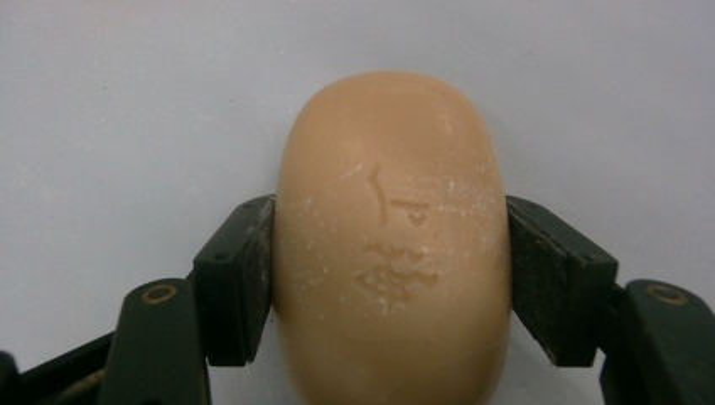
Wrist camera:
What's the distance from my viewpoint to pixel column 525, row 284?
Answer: ~8.0 centimeters
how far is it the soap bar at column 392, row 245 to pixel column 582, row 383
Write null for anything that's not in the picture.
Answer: ~7.5 centimeters
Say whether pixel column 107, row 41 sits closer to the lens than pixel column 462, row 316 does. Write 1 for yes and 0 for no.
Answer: 0
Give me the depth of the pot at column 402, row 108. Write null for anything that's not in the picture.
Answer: null
